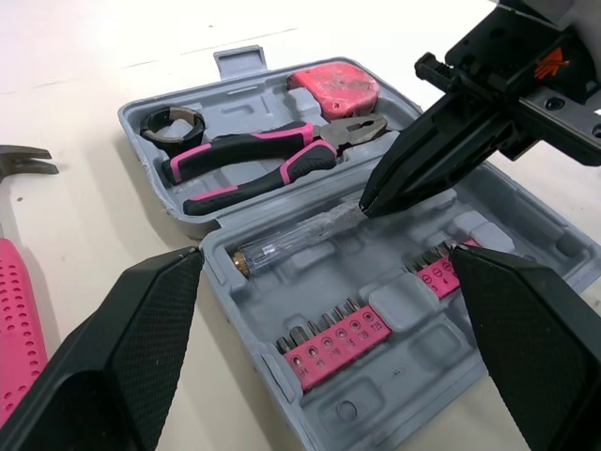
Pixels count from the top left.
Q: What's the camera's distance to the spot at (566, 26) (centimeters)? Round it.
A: 13
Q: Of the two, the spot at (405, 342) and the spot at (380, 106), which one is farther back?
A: spot at (380, 106)
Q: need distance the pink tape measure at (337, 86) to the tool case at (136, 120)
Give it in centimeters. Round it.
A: 14
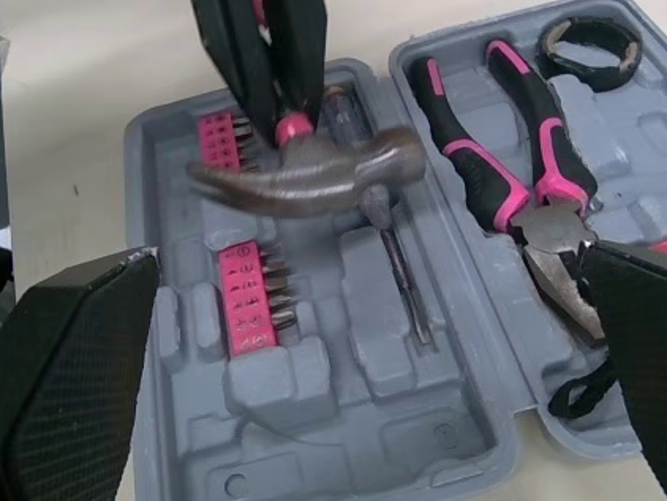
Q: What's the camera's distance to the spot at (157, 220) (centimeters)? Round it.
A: 26
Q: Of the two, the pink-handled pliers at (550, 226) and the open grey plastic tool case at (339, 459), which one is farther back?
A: pink-handled pliers
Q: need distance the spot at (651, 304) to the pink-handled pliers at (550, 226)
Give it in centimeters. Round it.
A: 15
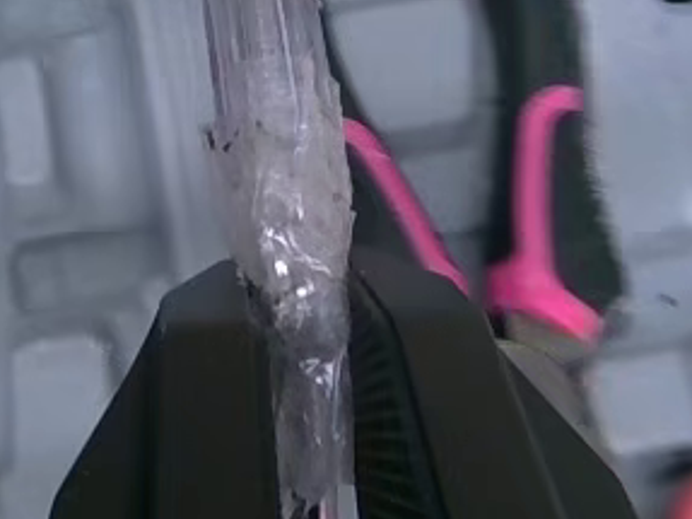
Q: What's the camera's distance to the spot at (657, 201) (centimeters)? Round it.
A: 17
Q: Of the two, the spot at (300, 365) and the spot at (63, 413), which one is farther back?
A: spot at (63, 413)
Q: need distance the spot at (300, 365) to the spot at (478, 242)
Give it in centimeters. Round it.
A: 8
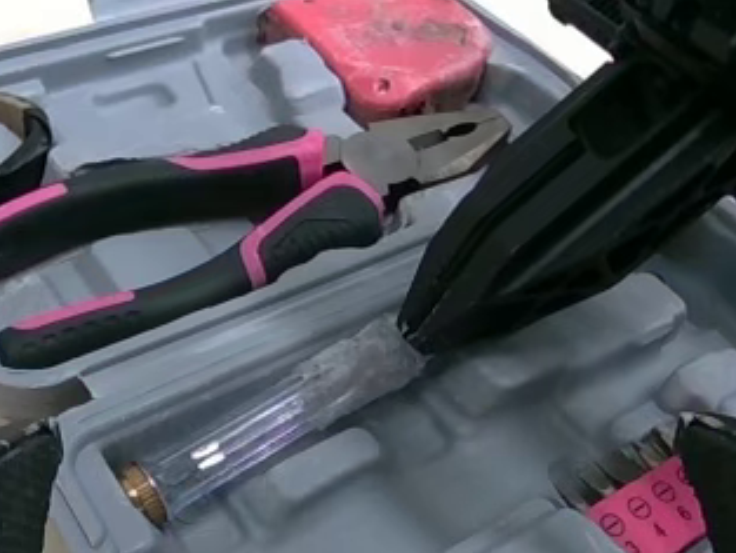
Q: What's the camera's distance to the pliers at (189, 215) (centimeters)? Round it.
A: 23
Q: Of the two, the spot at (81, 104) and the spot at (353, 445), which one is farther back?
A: spot at (81, 104)
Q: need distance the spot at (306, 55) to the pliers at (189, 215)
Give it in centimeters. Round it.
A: 7
